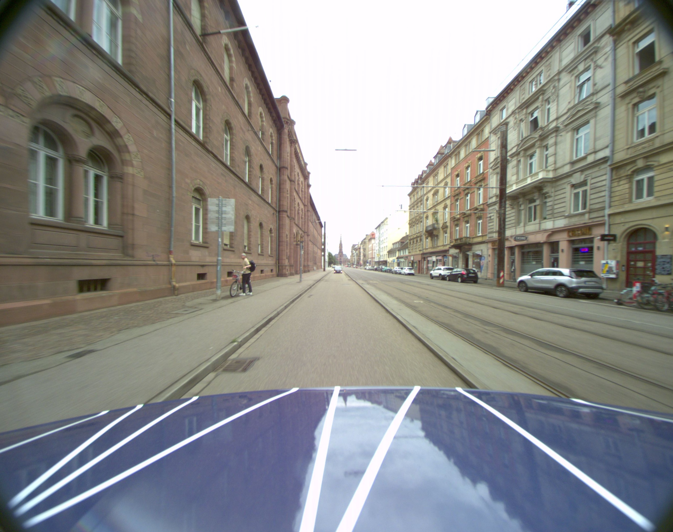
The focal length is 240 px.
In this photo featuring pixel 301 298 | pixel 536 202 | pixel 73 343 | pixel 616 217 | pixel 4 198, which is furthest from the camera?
pixel 536 202

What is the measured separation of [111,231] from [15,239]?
8.48ft

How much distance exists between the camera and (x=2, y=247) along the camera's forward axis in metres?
4.85

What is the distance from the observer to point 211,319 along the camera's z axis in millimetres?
6611

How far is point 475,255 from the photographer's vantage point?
2887 cm

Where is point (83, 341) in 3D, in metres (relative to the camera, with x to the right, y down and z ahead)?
(-4.83, 1.38, 4.48)

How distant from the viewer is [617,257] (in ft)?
45.8

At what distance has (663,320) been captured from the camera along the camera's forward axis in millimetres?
7565

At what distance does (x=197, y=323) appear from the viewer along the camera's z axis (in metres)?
6.11

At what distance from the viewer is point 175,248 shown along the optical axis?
9948mm

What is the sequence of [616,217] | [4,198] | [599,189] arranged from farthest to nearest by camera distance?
1. [599,189]
2. [616,217]
3. [4,198]

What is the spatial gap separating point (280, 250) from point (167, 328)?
20868 millimetres

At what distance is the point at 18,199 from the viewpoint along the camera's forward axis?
5.08 meters

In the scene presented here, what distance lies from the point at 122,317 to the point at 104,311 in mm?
1014

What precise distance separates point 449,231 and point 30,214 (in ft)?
127

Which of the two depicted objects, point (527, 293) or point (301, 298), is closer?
point (301, 298)

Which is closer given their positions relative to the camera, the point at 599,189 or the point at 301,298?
the point at 301,298

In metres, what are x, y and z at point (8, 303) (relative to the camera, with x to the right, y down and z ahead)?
(-6.77, 0.71, 4.86)

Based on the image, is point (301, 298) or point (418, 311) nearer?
point (418, 311)

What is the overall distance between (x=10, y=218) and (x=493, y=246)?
30.9 metres

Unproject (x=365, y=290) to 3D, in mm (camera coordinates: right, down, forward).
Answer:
(1726, 1316, 14664)

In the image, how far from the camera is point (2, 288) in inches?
188

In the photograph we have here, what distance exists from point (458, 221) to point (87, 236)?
3579 cm
